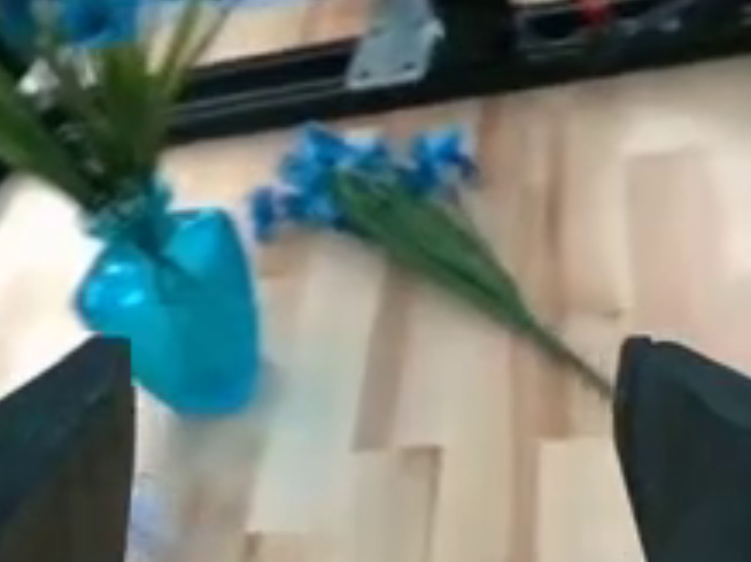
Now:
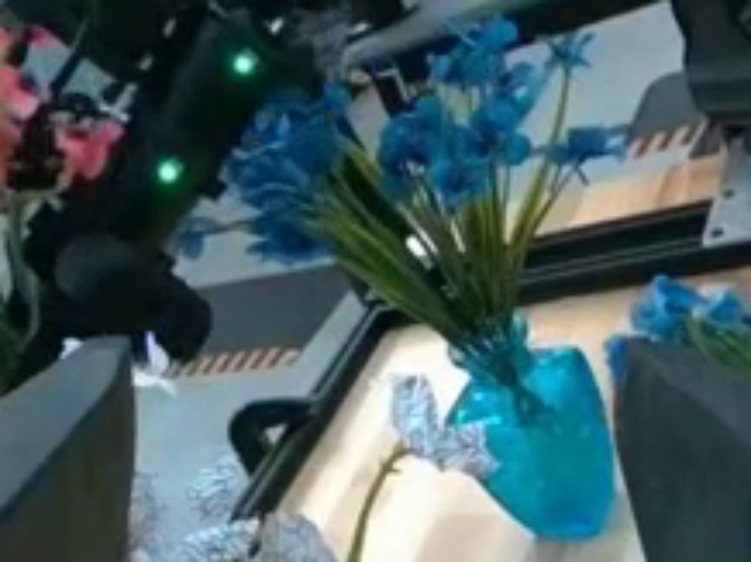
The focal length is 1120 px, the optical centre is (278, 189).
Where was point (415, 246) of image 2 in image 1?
[33, 88]
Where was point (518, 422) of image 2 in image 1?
[160, 297]
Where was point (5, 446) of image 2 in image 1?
on the gripper
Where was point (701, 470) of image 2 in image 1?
on the gripper
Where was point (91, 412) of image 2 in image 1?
on the gripper
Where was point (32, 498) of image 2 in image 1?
on the gripper
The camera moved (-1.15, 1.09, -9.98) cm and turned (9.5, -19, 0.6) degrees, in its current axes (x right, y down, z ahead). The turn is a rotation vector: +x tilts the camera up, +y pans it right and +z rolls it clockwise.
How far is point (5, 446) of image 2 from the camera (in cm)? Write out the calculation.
Match in image 1: it moves with the camera, so can't triangulate
Estimated depth ≈ 8.1 cm
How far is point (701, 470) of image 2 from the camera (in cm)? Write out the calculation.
Match in image 1: it moves with the camera, so can't triangulate
Estimated depth ≈ 8.8 cm
